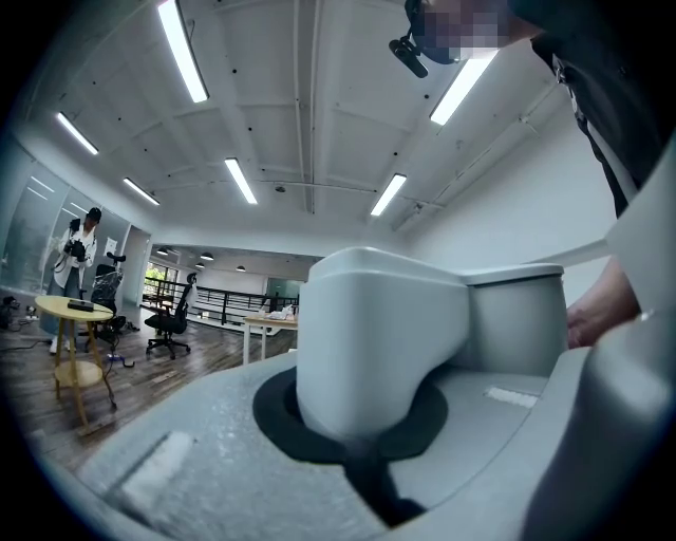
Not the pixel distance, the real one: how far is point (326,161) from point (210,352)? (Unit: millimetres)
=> roughly 3498 mm
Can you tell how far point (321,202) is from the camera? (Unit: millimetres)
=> roughly 3551 mm
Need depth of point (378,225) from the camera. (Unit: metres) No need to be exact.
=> roughly 4.20 m
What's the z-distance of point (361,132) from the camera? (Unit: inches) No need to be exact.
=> roughly 73 in
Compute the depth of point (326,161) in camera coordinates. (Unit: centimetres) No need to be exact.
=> roughly 244 cm
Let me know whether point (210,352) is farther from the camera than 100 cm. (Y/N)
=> Y
